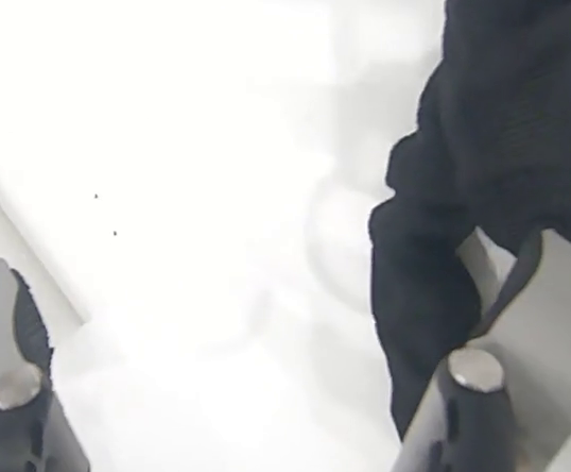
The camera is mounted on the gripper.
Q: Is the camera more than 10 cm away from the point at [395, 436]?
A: Yes.
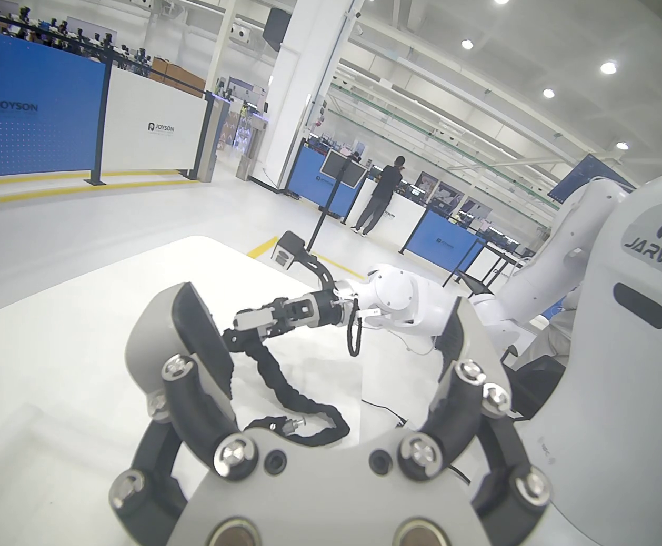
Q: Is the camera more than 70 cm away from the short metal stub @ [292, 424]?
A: No.
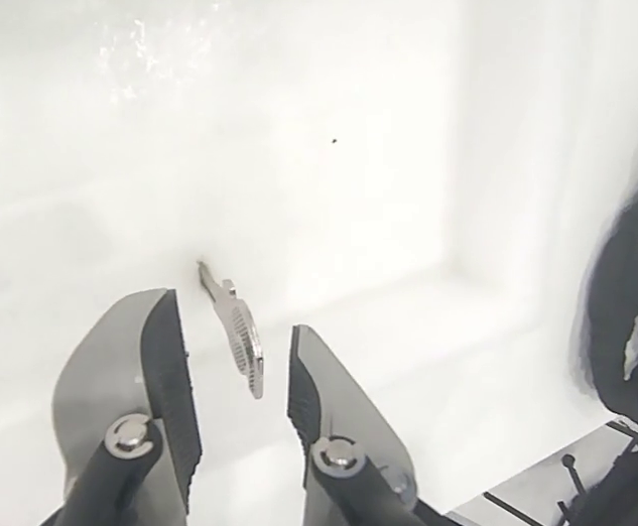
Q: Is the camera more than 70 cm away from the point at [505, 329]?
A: No.
